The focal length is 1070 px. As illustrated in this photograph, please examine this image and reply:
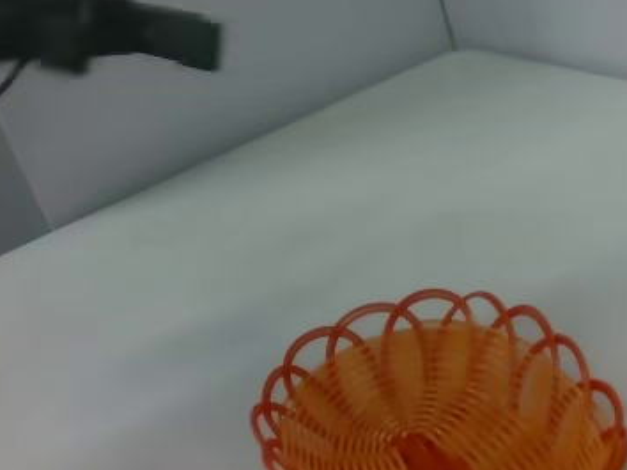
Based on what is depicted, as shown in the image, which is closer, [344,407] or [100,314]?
[344,407]

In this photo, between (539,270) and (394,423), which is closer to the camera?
(394,423)

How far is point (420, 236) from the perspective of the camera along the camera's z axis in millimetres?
667

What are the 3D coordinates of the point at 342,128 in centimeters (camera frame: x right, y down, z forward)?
(2.5, -9.0, 90.6)

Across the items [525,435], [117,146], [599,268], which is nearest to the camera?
[525,435]

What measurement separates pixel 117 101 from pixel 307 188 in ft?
0.708

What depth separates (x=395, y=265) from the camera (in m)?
0.642

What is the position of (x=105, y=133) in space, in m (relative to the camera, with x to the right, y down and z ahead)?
(-0.179, -0.087, 0.923)

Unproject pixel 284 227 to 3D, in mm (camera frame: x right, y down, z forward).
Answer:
(-21, -5, 751)

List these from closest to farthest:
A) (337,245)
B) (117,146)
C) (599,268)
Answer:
(599,268) → (337,245) → (117,146)

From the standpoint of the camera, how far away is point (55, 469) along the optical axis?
0.563m

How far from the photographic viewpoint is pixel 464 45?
100.7 centimetres

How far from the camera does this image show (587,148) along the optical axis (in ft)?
2.306

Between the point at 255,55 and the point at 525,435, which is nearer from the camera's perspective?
the point at 525,435

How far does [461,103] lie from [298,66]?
0.593 feet

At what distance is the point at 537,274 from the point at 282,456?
0.199m

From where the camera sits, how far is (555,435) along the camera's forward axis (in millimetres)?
422

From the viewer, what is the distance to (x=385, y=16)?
3.276 feet

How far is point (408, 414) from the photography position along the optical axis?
0.466 m

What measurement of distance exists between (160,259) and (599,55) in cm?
36.7

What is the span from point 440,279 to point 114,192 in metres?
0.415

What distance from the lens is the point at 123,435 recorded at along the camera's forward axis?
1.871 feet

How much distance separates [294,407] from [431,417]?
0.193 feet
